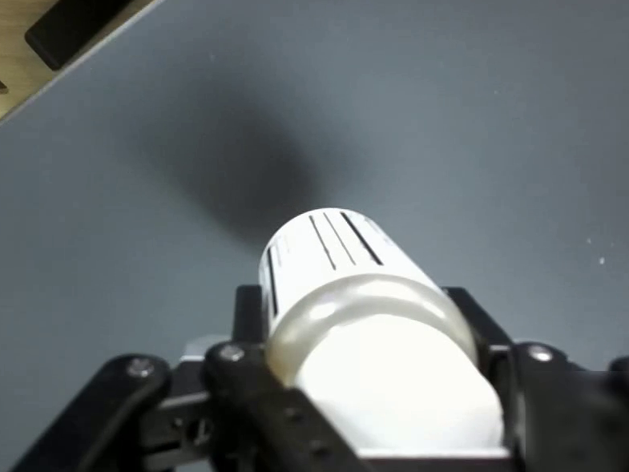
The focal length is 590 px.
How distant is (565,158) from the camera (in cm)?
28.2

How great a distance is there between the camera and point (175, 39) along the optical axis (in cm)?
24.5

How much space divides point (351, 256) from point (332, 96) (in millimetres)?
121

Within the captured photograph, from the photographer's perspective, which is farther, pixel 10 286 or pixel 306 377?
pixel 10 286

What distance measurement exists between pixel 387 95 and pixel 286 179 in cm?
5.6

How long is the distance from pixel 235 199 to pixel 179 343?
0.077m

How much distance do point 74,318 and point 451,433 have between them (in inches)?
8.18

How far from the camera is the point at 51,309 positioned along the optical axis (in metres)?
0.268

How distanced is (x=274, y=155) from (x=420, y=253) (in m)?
0.084

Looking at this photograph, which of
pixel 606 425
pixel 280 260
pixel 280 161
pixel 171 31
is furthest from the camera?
pixel 280 161

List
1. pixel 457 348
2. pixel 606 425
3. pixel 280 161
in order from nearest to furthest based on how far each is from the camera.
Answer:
pixel 606 425 → pixel 457 348 → pixel 280 161

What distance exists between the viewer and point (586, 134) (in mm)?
281

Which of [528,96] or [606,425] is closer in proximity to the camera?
[606,425]

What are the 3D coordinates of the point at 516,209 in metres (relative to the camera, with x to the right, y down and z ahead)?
(0.093, -0.012, 0.286)

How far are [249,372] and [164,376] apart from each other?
1.7cm

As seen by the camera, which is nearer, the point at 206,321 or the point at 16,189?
the point at 16,189

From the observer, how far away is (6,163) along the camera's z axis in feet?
0.812

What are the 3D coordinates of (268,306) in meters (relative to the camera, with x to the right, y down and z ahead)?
(-0.013, 0.019, 0.157)

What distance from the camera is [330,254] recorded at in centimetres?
16.2

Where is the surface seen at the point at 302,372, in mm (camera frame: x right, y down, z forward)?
(-3, 31, 131)

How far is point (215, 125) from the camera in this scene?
0.257 metres

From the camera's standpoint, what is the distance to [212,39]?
24.7 centimetres

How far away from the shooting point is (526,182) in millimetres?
283
